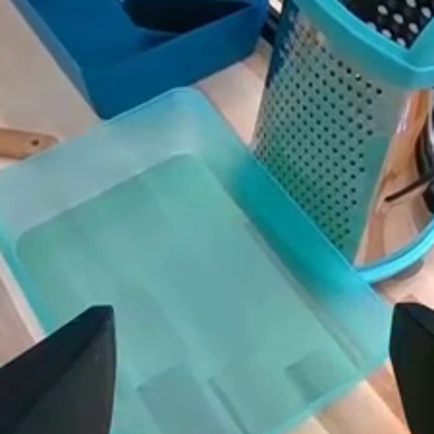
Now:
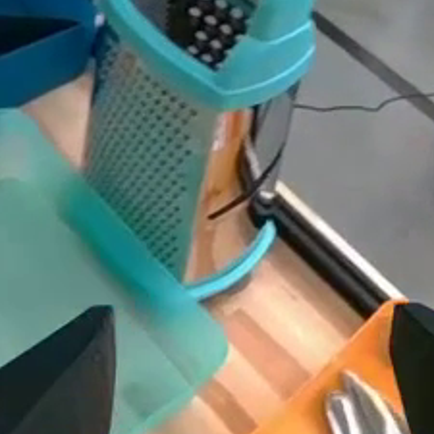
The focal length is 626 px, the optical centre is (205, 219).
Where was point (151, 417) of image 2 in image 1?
[319, 399]
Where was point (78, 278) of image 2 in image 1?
[245, 256]
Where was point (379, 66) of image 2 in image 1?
out of view
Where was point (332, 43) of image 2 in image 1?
out of view
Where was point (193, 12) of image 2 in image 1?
out of view
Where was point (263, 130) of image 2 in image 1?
out of view
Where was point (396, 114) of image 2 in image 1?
out of view
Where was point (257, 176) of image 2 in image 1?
out of view
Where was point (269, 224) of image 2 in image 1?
out of view
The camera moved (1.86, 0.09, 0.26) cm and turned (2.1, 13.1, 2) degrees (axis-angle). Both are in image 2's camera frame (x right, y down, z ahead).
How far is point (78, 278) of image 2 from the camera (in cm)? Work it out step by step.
In image 1: (245, 256)
Lens distortion: small
With the camera's turn undone = (245, 256) rotated by (-2.1, -13.1, -2) degrees = (103, 281)
Shift in x = 103 - 78 = 25 px
Pixels from centre = 103 - 205 = -102 px
Depth = (focal length · move right - pixels from centre · move ahead) / shift = (626 · 1.86 - (-102) · 0.26) / 25 = (1164.36 - (-26.52)) / 25 = 1190.88 / 25 = 47.6 cm
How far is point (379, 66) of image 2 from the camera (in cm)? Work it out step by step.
In image 1: out of view, so can't triangulate
Estimated depth ≈ 208.0 cm
